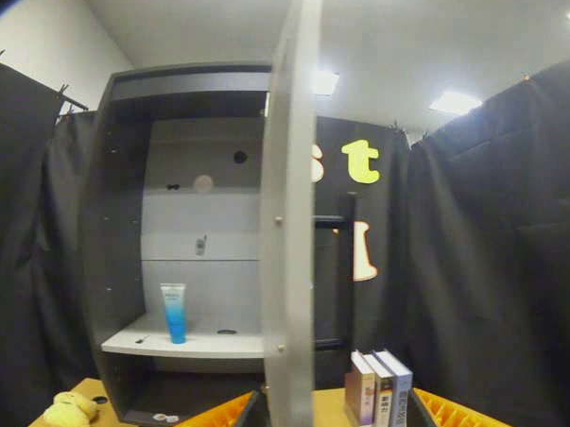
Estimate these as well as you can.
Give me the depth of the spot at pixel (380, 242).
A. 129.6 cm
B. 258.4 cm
A.
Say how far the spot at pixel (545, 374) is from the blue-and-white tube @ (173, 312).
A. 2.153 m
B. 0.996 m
B.
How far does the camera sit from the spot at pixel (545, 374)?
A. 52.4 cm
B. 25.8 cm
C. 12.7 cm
A.
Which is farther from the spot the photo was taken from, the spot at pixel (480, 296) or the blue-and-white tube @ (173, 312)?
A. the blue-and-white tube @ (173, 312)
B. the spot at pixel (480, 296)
B.
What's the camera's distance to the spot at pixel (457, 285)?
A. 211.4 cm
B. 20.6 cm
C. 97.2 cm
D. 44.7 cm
C.
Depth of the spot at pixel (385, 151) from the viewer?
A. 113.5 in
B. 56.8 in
B.
